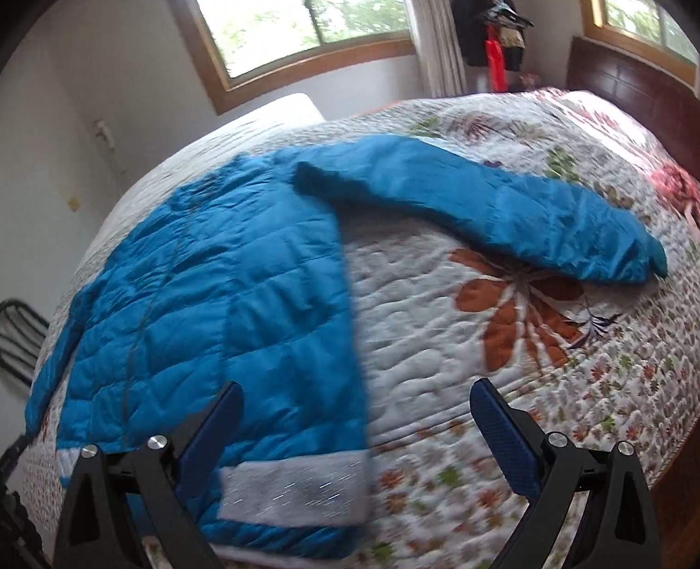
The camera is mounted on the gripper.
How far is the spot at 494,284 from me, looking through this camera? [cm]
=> The camera is 20.6 centimetres from the spot at 494,284.
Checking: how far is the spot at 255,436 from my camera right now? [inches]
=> It's roughly 5.7 inches from the lens.
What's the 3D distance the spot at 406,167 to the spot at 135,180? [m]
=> Around 2.144 metres.
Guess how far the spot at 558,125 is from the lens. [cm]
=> 34.1 centimetres.
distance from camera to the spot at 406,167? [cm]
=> That's 27.7 centimetres.
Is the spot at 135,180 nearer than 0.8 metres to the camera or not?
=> Nope.
